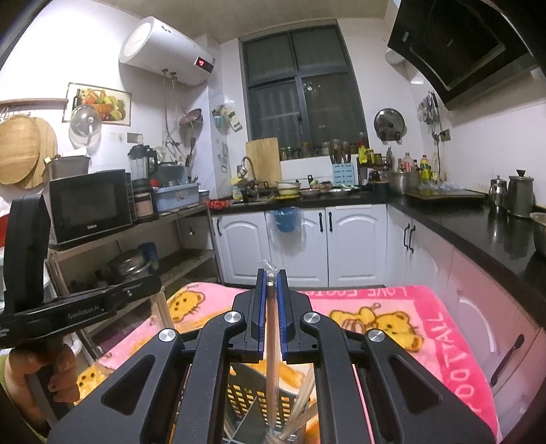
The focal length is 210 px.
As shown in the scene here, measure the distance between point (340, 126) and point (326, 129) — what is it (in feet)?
0.43

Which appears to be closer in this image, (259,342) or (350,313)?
(259,342)

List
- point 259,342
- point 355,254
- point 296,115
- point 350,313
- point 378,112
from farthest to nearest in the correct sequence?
point 296,115, point 378,112, point 355,254, point 350,313, point 259,342

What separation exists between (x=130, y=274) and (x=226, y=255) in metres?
0.83

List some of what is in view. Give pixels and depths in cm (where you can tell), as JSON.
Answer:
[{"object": "shelf", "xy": [185, 263], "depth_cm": 135.3}, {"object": "utensil holder", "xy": [246, 396], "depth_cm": 18.8}, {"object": "black countertop", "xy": [478, 219]}, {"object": "dark window", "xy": [304, 96]}]

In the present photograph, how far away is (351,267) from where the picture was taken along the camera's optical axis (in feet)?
4.43

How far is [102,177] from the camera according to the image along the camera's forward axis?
26.38 inches

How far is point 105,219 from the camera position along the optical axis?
2.291 feet

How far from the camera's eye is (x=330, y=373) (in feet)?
0.16

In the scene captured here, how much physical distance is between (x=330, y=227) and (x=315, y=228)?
100mm

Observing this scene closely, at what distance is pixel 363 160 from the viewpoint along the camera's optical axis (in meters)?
1.56

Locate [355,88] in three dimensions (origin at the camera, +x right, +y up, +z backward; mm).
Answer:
(802, 1282, -1561)

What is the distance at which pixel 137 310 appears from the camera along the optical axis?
87.9 cm

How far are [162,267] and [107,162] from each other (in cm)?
82.1

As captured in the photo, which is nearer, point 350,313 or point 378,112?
point 350,313

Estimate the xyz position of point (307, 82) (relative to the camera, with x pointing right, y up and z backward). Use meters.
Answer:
(0.373, 1.424, -1.736)

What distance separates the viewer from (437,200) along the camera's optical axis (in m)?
0.69

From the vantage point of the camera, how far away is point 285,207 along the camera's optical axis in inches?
54.28
